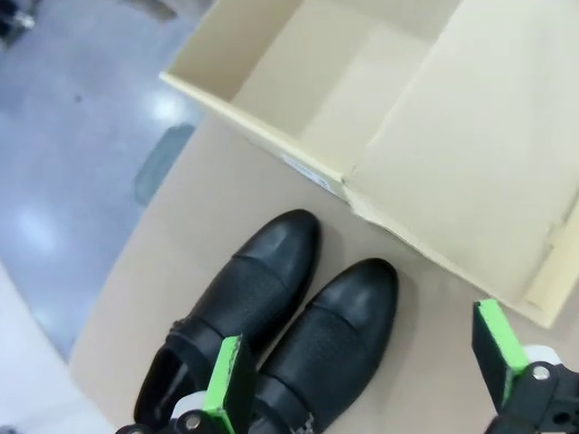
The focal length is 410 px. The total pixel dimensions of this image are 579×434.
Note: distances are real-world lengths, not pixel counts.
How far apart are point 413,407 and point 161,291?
31.2cm

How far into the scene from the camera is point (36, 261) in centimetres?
186.4

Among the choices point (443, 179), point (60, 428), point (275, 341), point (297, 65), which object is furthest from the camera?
point (60, 428)

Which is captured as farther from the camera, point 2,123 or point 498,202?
point 2,123

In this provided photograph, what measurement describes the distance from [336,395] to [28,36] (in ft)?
10.047

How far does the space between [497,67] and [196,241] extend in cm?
35.8

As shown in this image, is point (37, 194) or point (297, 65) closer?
point (297, 65)

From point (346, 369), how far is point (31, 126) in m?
2.433

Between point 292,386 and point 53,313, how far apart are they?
6.243 feet

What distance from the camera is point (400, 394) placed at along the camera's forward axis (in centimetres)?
36.3

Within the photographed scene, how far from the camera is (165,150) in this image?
3.645ft

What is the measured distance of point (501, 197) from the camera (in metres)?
0.310

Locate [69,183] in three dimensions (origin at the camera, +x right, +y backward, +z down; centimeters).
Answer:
(-111.0, -184.7, -17.3)

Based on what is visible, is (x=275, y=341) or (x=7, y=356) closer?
(x=275, y=341)

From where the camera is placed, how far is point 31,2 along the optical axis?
236.8 centimetres

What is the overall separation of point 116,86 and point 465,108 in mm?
1917

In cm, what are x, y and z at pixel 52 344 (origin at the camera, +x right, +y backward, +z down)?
(-119.5, -174.0, 63.6)

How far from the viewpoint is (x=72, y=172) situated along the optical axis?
1850 mm

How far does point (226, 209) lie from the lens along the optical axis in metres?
0.453

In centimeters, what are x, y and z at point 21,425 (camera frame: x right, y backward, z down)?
(-150.9, -172.1, 115.9)

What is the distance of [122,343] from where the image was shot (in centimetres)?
47.5

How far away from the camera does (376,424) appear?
1.197 feet

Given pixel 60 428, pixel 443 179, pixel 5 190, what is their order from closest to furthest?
pixel 443 179 → pixel 60 428 → pixel 5 190
